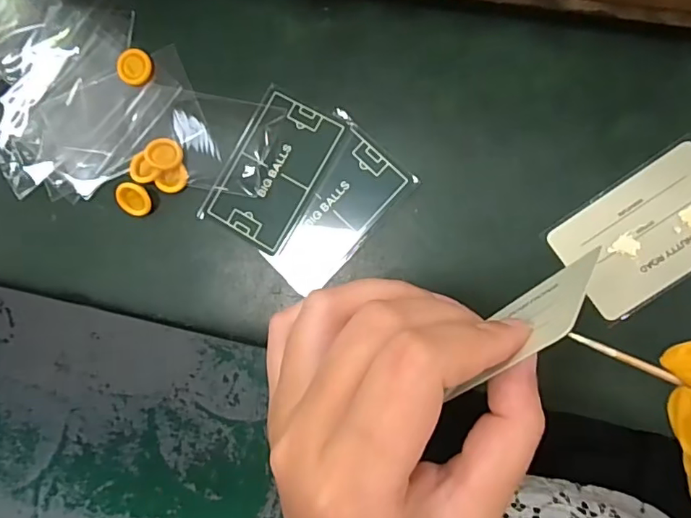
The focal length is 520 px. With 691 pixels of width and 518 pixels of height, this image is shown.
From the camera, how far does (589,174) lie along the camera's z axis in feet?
0.88

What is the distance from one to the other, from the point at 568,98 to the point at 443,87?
0.214ft

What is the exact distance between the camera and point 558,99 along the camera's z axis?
0.28 meters

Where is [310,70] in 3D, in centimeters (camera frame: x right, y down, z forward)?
(-2.0, -10.7, 29.9)

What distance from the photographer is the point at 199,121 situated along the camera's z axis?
0.30m

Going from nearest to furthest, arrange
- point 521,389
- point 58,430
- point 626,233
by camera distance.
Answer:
point 521,389 → point 626,233 → point 58,430

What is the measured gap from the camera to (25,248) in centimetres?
32.7

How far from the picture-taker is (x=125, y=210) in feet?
1.01

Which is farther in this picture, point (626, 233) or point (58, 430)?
point (58, 430)

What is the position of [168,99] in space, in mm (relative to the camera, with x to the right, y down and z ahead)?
(-105, -94, 311)

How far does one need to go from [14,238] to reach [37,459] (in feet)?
3.53

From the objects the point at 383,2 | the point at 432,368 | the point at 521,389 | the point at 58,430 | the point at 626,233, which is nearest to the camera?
the point at 432,368

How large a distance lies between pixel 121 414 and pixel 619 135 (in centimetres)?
113.6

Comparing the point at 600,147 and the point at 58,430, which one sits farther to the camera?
the point at 58,430

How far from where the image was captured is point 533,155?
0.28 metres

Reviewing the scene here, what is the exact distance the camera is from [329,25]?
298 mm

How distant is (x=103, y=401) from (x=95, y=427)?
0.06 meters

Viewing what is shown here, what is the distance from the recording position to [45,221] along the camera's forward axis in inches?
12.75

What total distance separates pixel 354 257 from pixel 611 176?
139 millimetres

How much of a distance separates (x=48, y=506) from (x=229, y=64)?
1.23 m

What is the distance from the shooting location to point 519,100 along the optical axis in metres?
0.28

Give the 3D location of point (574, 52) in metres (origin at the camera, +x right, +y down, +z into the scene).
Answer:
(0.120, -0.108, 0.273)

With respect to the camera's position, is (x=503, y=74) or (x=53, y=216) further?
(x=53, y=216)
